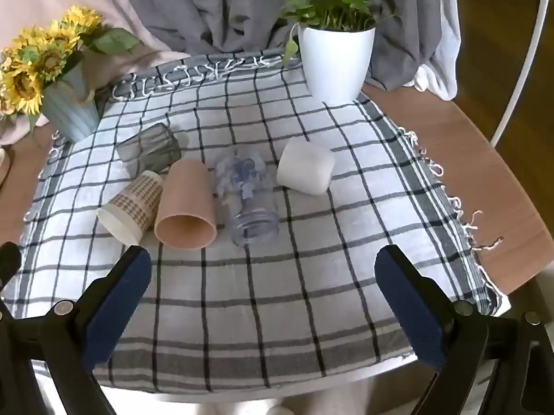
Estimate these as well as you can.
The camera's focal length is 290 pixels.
So the gripper opens to 0.1 m. Is the pink cup at (187, 206) narrow enough for it?
A. Yes B. No
Answer: A
the spot where the pink cup at (187, 206) is: what camera-relative move (left/right, up/down, forward/back) gets the checked cloth at (258, 289) there?
A. right 0.080 m, down 0.095 m, forward 0.007 m B. right 0.080 m, up 0.095 m, forward 0.007 m C. left 0.080 m, up 0.095 m, forward 0.007 m D. left 0.080 m, down 0.095 m, forward 0.007 m
Answer: C
